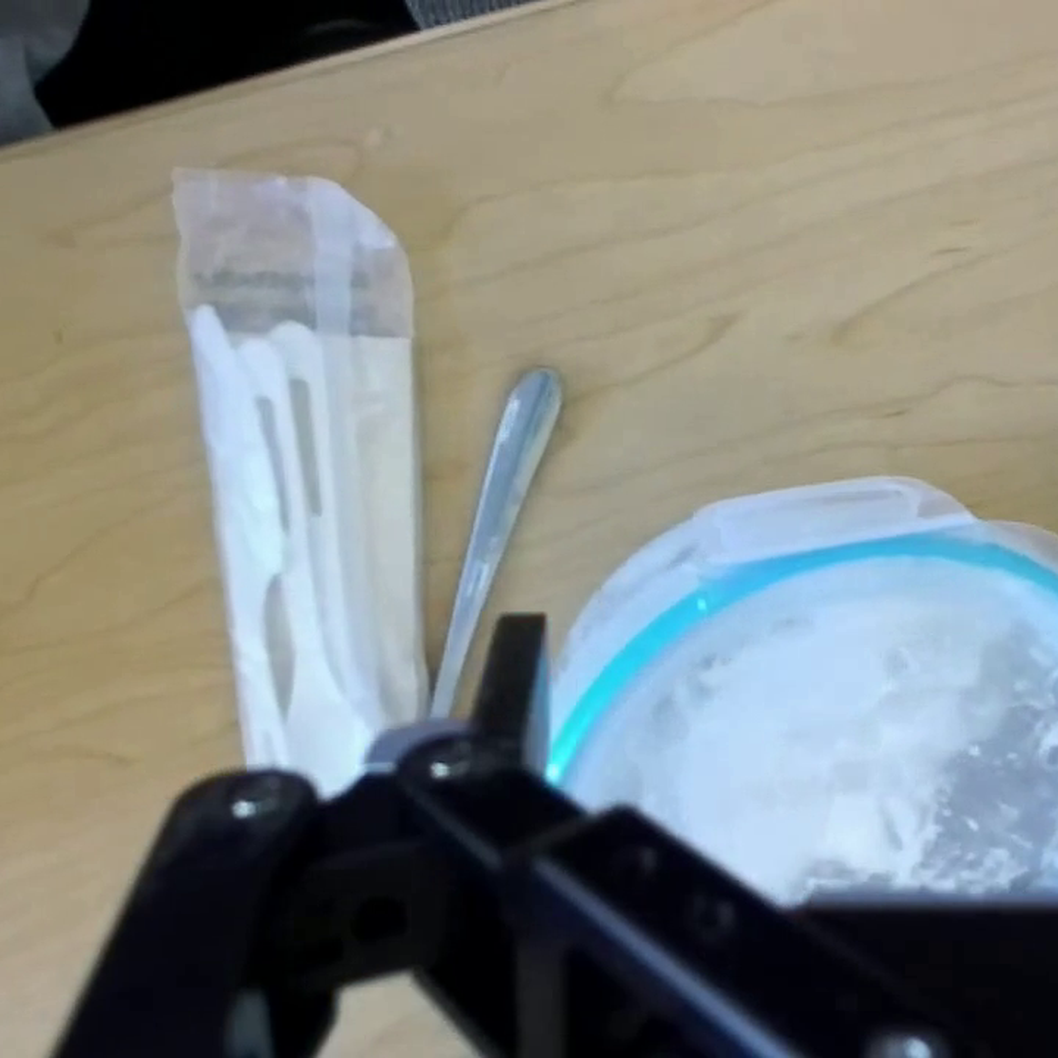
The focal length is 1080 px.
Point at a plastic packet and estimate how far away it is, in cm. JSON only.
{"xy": [293, 262], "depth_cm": 26.6}
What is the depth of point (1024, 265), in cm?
30.6
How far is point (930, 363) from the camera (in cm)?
31.1
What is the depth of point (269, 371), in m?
0.273
